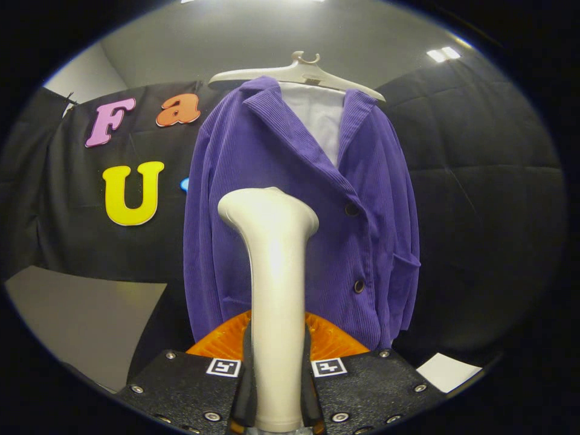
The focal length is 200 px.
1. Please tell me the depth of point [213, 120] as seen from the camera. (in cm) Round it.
26 cm
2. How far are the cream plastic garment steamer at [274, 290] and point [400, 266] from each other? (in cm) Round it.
28 cm
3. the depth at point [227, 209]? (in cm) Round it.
15 cm
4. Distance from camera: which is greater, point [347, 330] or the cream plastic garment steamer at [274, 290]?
point [347, 330]
